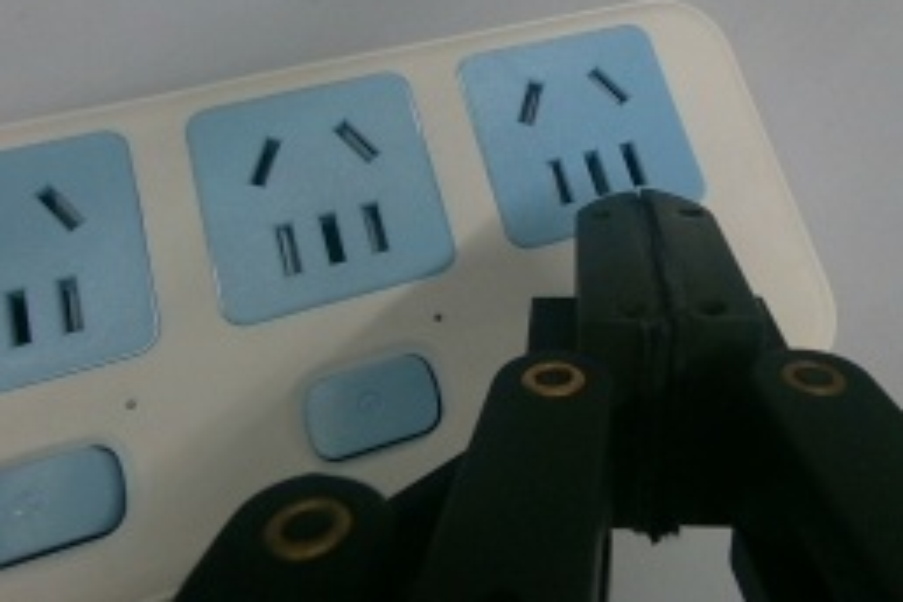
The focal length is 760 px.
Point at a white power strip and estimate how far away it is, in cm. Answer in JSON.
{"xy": [180, 313], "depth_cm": 10.5}
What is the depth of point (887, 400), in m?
0.069
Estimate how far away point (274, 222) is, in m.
0.111
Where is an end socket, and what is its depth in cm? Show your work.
Location: (586, 131)
Edge pixels: (488, 157), (669, 101)
Size in the image = √((669 - 488)² + (157 - 101)²) = 189 px
Physical size ≈ 3.2 cm
Distance from the camera = focal length · physical size / size in the image = 760 · 3.2 / 189 = 12.9 cm
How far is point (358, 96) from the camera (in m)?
0.120
